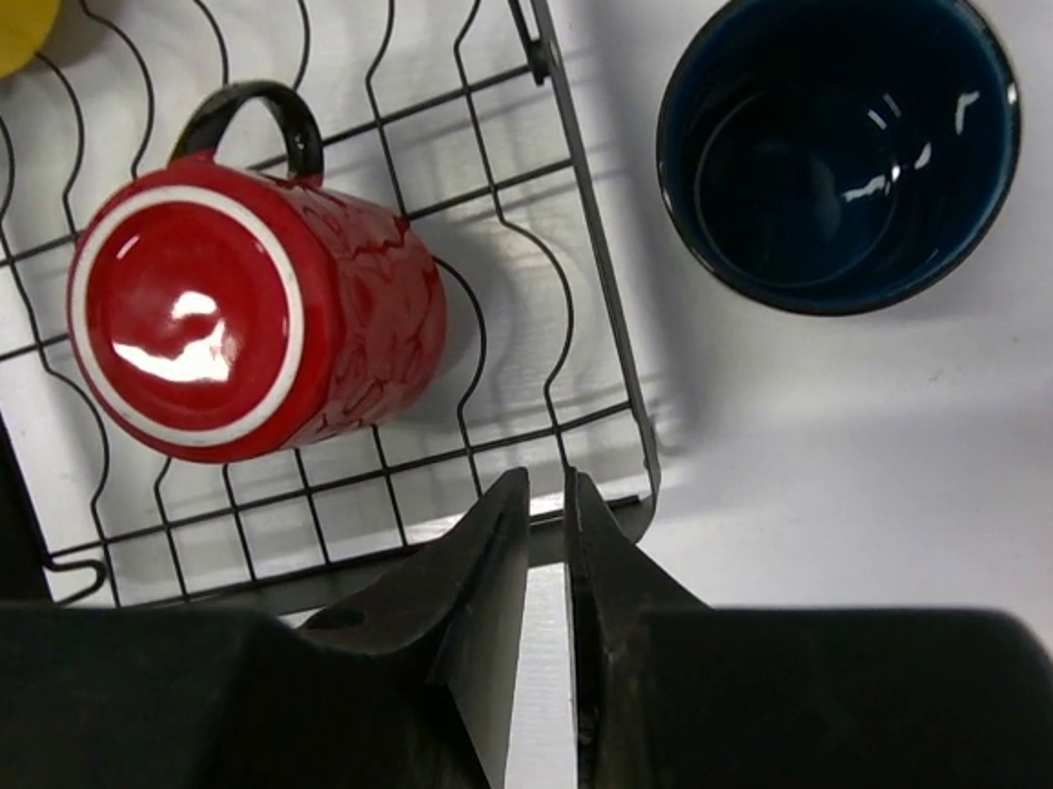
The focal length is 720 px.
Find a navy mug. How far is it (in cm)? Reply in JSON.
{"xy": [838, 132], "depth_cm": 25.1}
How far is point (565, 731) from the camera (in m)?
0.31
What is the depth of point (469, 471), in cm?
29.9
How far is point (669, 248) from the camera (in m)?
0.27
